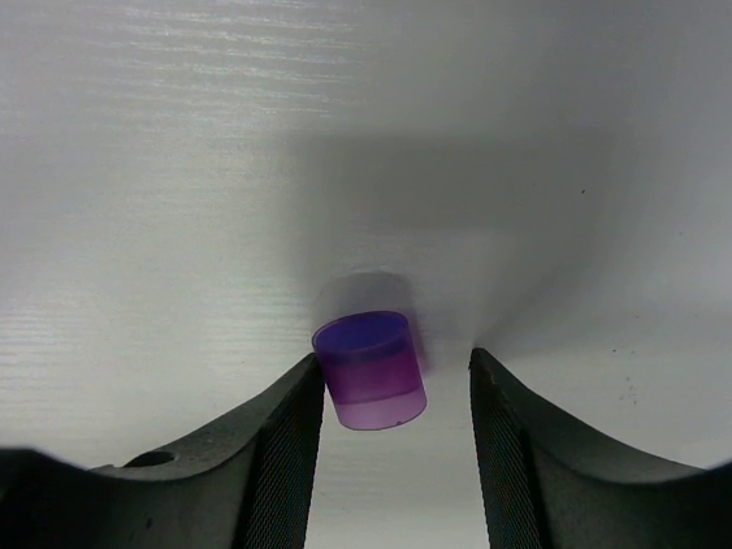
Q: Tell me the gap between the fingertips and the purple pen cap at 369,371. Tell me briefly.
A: Measured from the fingertips, the purple pen cap at 369,371 is 1.6 centimetres away.
